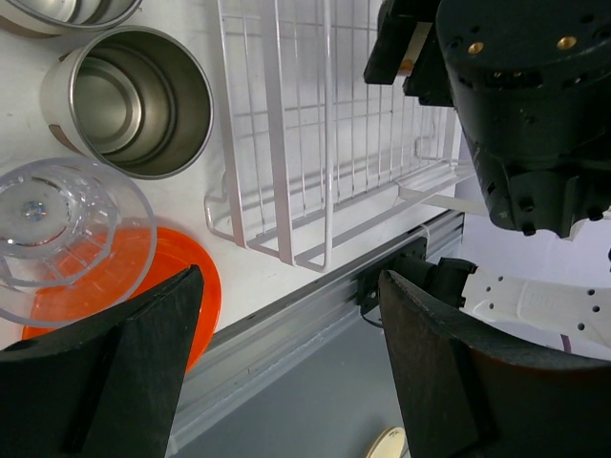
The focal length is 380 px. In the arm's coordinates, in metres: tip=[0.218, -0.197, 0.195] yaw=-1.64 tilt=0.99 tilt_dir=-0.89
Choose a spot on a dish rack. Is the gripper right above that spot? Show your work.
Dish rack: at (281, 176)
Spot straight below the gripper: (106, 207)
Offset right in the image ≈ 0.076 m
Offset up in the image ≈ 0.024 m
Image right, in the arm's axes = (cos(yaw), sin(yaw)) = (cos(-1.64), sin(-1.64)) = (-0.069, -0.998)
Image up, in the arm's axes = (-sin(yaw), cos(yaw)) = (0.998, -0.069)
Move = offset right · image right + offset up · image up = 0.076 · (-0.069, -0.998) + 0.024 · (0.998, -0.069) = (0.019, -0.078) m
Target = tip + move = (0.218, -0.197) + (0.019, -0.078) = (0.237, -0.275) m
Length of the move = √(0.019² + (-0.078)²) = 0.080 m
Lined up (within 0.02 m)? 0.080 ≥ 0.02, so no
